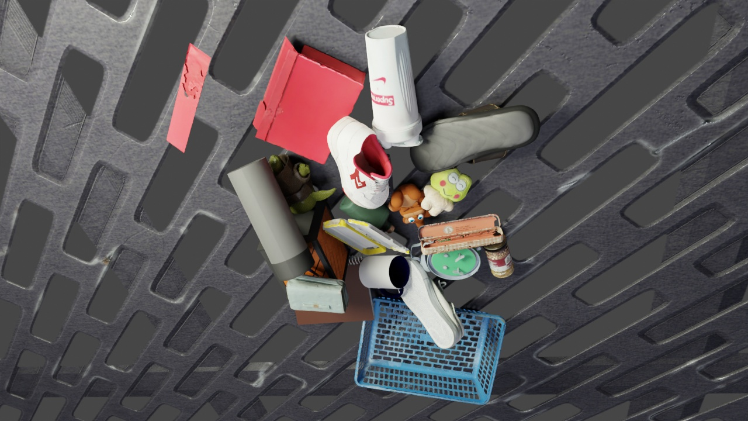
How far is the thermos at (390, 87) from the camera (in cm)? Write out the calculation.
Edges: (388, 25), (398, 146)
Real size across the view ≈ 22.5 cm
Size in the image = sqrt((398 - 388)^2 + (146 - 25)^2) = 121 px
Focal length ≈ 540 px
Depth = focal length * real size / size in the image = 540 * 22.5 / 121 = 100.4 cm
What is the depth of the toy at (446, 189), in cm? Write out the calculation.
Edges: (458, 170), (429, 215)
Real size across the view ≈ 11.3 cm
Size in the image = sqrt((458 - 429)^2 + (215 - 170)^2) = 54 px
Depth = focal length * real size / size in the image = 540 * 11.3 / 54 = 113.0 cm
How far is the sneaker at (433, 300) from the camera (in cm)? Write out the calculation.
Edges: (408, 263), (463, 336)
Real size across the view ≈ 22.5 cm
Size in the image = sqrt((463 - 408)^2 + (336 - 263)^2) = 91 px
Depth = focal length * real size / size in the image = 540 * 22.5 / 91 = 133.5 cm
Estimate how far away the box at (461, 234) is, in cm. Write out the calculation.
Edges: (420, 241), (501, 228)
Real size across the view ≈ 18.3 cm
Size in the image = sqrt((501 - 420)^2 + (241 - 228)^2) = 82 px
Depth = focal length * real size / size in the image = 540 * 18.3 / 82 = 120.5 cm
